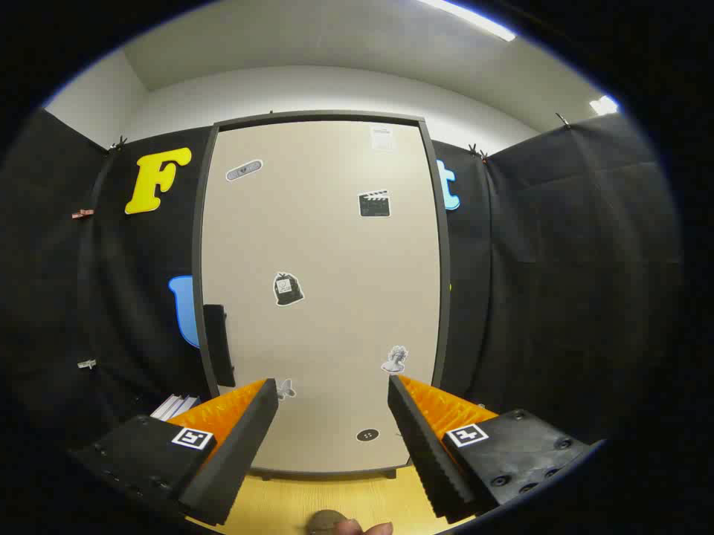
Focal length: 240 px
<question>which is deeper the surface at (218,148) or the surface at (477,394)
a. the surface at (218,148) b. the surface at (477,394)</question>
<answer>b. the surface at (477,394)</answer>
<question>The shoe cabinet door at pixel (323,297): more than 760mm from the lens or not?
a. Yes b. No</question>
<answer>b. No</answer>
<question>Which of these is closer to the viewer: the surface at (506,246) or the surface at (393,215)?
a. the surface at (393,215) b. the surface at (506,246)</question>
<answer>a. the surface at (393,215)</answer>
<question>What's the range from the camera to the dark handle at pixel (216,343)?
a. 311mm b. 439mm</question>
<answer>a. 311mm</answer>
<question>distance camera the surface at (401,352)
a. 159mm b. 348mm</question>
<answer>b. 348mm</answer>
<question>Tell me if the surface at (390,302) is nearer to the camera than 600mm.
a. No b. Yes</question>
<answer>b. Yes</answer>
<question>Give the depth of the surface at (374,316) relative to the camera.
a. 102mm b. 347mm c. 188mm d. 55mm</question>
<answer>b. 347mm</answer>
